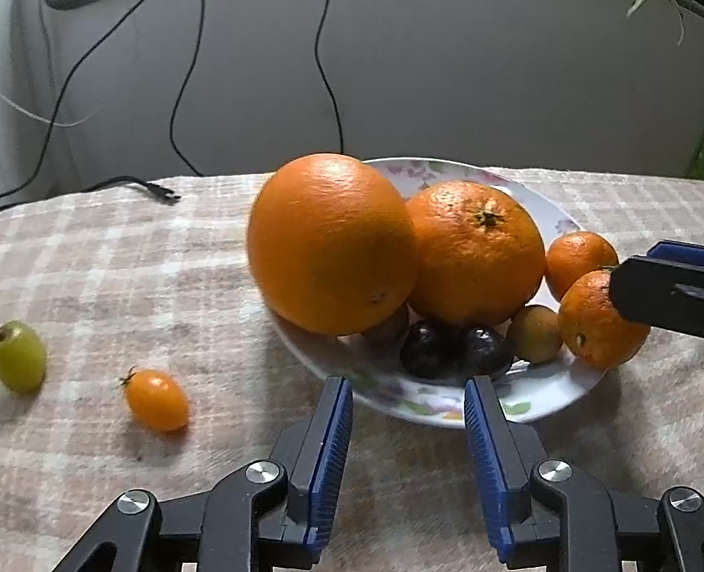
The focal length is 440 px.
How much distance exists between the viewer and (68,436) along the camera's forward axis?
0.162 meters

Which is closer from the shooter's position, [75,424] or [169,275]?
[75,424]

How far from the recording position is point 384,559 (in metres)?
0.137

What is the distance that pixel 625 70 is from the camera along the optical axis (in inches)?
21.87

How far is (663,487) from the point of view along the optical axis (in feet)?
0.486

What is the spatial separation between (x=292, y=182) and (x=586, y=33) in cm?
60.7

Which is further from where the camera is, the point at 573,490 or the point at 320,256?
the point at 320,256

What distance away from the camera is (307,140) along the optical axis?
1.896 ft

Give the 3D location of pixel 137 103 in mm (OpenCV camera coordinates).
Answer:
(-282, -228, 482)

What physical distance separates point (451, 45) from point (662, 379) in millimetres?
487

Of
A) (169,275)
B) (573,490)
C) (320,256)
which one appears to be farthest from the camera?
(169,275)

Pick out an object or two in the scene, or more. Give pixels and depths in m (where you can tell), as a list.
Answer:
- mandarin [599,319]: 0.146 m
- pink checked cloth [97,287]: 0.225 m
- green grape [18,356]
- flowered white plate [531,203]
- orange cherry tomato [157,399]: 0.164 m

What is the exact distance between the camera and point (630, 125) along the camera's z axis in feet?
2.091

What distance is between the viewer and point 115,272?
0.235 m

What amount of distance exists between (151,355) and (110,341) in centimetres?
2.7

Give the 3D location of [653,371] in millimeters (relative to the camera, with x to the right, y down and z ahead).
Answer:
(164, 49, 197)

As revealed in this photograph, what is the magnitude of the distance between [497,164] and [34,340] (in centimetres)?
66.4

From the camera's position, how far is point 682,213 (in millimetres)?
322
